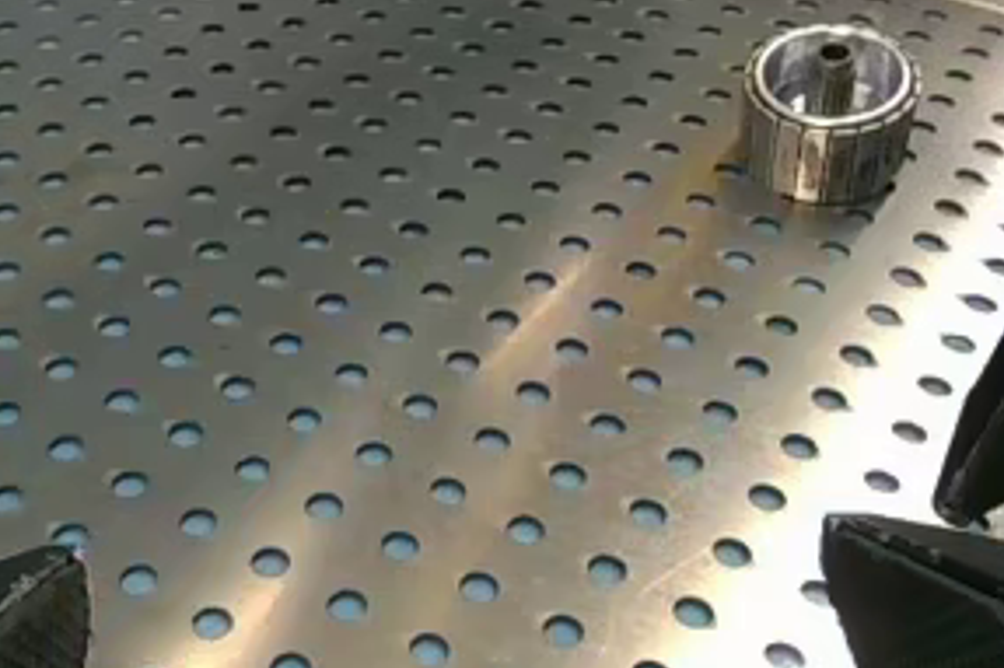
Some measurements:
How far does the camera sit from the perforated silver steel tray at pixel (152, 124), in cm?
~33.6 centimetres

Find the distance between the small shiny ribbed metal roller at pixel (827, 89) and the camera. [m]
~0.302 metres

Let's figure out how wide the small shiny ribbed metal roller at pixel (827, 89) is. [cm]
~3.4 centimetres

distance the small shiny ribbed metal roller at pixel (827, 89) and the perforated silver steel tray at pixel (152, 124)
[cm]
~15.5 centimetres

